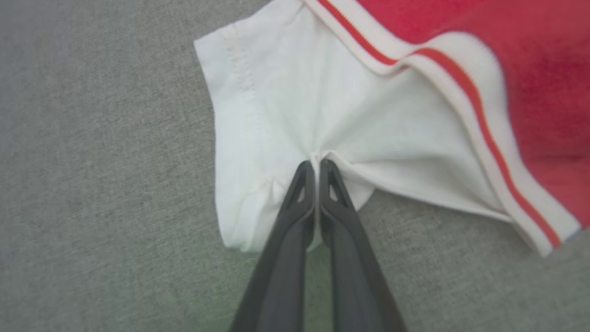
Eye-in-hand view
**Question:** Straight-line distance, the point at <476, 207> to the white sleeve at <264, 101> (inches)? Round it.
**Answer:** 4 in.

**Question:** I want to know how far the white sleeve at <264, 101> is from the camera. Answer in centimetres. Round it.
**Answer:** 11 cm.

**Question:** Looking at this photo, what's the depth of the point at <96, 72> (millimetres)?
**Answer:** 136 mm.

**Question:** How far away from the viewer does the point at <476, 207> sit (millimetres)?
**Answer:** 89 mm.

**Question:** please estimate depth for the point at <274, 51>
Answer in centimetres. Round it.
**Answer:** 11 cm.

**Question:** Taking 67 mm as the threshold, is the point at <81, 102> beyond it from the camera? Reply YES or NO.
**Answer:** YES.

